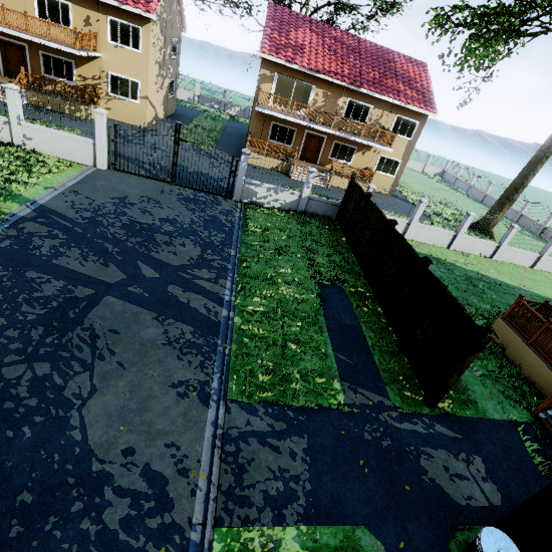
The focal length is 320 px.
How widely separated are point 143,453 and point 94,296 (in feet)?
14.6

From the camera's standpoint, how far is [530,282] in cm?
1755

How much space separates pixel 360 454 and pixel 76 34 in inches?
970

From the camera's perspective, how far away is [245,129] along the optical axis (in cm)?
3468

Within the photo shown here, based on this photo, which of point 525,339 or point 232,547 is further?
point 525,339

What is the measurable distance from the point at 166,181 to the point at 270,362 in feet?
39.2

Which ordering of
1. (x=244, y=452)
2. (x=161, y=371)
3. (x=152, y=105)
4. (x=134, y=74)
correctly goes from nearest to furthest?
1. (x=244, y=452)
2. (x=161, y=371)
3. (x=134, y=74)
4. (x=152, y=105)

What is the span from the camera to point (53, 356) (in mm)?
6728

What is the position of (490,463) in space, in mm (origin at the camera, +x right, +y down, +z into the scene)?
(4746, 4140, 6803)

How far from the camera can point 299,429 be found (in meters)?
6.57

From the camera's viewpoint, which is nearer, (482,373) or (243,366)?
(243,366)

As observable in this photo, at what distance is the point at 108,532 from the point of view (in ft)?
15.2

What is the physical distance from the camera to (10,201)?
11.2m

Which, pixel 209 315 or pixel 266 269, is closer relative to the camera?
pixel 209 315

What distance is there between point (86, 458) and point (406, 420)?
6483mm

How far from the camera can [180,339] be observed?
793 centimetres

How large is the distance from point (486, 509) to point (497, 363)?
5419 mm

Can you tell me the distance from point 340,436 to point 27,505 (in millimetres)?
5229

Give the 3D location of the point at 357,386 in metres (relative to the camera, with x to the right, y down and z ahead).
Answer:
(2.05, 2.76, 7.86)

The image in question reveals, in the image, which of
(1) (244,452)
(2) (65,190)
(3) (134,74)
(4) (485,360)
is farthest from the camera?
(3) (134,74)

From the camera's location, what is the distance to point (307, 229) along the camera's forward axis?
15.5 meters

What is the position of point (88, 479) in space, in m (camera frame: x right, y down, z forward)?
(-2.89, 3.15, 5.11)

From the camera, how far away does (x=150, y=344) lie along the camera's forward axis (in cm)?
758
